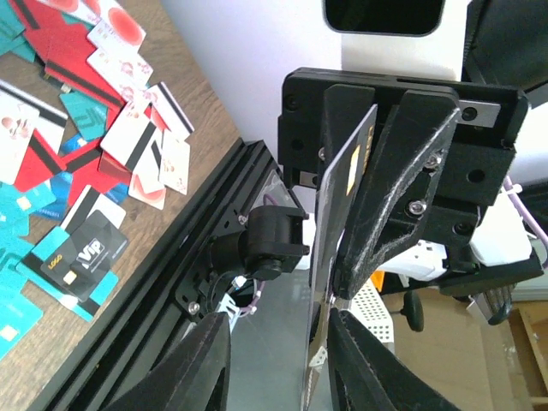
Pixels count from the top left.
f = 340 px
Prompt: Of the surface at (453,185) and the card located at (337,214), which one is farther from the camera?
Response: the surface at (453,185)

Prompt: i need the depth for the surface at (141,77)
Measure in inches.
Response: 18.3 inches.

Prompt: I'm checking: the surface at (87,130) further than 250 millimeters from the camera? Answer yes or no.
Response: yes

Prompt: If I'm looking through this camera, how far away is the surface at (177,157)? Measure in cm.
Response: Roughly 49.1 centimeters from the viewpoint.

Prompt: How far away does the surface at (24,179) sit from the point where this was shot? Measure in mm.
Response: It's about 309 millimeters away.

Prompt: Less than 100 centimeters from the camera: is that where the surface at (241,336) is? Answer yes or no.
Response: yes

